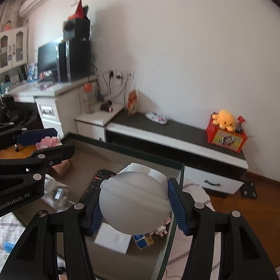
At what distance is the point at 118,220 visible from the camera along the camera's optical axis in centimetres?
7.6

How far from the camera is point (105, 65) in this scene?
3.514 feet

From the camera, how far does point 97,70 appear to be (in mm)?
1119

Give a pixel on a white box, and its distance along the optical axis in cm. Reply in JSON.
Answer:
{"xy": [113, 239], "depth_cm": 15.0}

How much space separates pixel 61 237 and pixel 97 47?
1349mm

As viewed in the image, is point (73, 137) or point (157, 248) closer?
point (157, 248)

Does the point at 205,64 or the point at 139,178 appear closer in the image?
the point at 139,178

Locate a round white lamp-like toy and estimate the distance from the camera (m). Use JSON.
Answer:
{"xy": [133, 204], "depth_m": 0.078}

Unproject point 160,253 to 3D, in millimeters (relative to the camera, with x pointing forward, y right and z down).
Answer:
(148, 33, 175)

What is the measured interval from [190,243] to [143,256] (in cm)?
8.4

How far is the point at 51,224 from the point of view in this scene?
0.054 metres

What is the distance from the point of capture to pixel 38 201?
18.8 cm

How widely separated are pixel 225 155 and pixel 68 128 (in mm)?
1255

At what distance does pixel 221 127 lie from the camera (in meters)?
0.843

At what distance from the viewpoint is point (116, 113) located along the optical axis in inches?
44.06

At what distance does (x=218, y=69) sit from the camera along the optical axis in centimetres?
80.2

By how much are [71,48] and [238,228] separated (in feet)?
3.837

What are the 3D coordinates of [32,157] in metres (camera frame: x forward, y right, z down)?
(0.089, -0.097, 0.014)

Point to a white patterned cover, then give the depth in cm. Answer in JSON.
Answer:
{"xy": [181, 247], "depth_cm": 15.9}

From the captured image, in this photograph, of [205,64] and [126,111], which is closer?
[205,64]
